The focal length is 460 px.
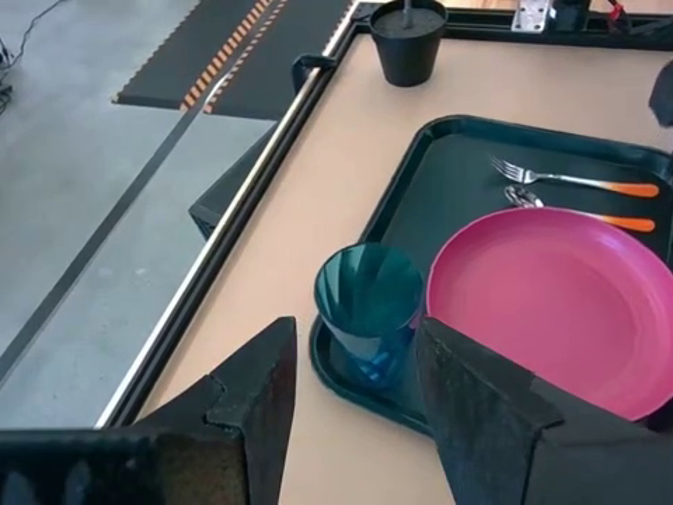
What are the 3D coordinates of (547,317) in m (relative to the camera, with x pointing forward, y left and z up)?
(0.507, -0.231, -0.072)

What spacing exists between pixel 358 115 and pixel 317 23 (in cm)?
231.9

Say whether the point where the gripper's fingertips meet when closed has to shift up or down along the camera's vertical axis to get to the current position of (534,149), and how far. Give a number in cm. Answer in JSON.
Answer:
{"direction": "up", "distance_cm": 17.1}

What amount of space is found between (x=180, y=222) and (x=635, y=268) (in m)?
1.808

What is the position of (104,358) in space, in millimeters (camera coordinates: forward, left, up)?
(1646, 867, -395)

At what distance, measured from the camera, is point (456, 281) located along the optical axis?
0.535m

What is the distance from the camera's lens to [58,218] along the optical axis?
2138 mm

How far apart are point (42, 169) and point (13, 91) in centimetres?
97.9

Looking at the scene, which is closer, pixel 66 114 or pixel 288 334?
pixel 288 334

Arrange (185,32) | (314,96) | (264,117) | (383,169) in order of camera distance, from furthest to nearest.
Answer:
(185,32), (264,117), (314,96), (383,169)

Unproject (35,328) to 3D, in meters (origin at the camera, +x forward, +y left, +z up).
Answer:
(1.774, 1.222, -0.310)

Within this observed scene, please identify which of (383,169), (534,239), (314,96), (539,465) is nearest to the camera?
(539,465)

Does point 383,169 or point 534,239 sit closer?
point 534,239

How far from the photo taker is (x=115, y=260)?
192.3cm

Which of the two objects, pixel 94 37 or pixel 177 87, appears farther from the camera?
pixel 94 37

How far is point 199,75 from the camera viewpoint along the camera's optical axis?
2673 millimetres

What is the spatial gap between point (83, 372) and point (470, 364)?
6.121ft

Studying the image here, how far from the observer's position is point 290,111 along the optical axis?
2.675 ft

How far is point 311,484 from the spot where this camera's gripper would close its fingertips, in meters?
0.415

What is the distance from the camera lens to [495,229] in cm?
55.4

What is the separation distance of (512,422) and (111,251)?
2149mm

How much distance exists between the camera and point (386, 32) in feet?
2.595

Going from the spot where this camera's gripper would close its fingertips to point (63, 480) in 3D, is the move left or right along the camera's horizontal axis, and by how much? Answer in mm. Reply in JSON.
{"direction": "left", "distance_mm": 27}

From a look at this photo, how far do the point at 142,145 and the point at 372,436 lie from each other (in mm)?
2302

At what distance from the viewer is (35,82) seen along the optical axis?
2.931 m

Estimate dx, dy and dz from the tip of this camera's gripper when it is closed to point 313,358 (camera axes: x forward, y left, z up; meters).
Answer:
(0.420, 0.033, -0.103)

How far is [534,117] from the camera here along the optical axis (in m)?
0.737
